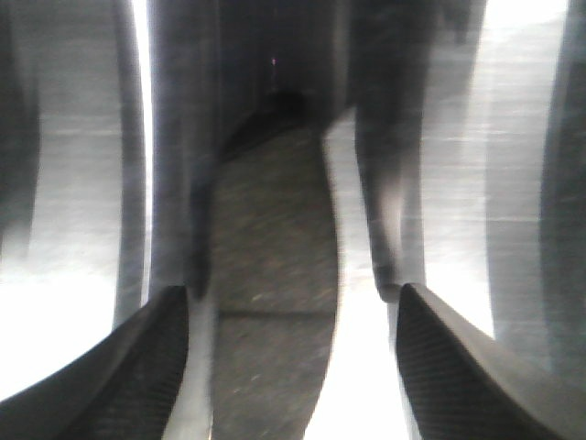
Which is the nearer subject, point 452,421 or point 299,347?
point 452,421

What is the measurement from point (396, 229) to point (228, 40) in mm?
73

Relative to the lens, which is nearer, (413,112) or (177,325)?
(177,325)

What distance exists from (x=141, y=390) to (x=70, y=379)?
0.015 meters

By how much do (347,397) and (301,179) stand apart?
0.083 m

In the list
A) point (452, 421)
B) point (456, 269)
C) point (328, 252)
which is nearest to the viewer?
point (452, 421)

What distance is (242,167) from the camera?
0.116m

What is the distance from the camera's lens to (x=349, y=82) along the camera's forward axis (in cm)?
12.6

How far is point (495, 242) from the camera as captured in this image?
140 millimetres

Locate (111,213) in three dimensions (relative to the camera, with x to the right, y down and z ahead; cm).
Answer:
(-5.4, 0.2, 13.6)

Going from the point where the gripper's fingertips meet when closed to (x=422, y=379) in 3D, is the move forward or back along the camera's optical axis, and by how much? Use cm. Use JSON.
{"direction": "back", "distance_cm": 1.9}

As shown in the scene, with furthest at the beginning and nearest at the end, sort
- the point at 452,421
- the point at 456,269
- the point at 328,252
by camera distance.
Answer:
the point at 456,269 > the point at 328,252 > the point at 452,421

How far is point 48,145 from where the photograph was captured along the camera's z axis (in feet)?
0.421

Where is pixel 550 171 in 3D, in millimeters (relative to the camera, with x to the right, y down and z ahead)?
(77, -10, 136)

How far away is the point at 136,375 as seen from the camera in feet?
0.270

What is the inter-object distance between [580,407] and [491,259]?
7.7 centimetres

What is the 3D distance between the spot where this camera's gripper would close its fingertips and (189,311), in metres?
0.041

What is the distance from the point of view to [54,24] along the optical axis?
4.73 inches

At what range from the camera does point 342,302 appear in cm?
14.2

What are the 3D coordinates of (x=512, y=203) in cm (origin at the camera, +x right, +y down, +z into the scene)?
(6.6, 0.0, 13.7)

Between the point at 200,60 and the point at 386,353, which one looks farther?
the point at 386,353

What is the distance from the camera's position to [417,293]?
0.111 m

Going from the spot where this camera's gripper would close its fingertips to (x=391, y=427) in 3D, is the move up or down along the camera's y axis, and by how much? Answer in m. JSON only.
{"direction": "down", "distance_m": 0.046}

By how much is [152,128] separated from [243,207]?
3.8 centimetres

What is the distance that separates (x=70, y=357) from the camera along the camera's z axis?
0.149m

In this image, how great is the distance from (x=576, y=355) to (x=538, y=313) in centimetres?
2.0

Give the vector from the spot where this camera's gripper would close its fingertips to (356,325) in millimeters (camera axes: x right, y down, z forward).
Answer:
(20, 9, 25)
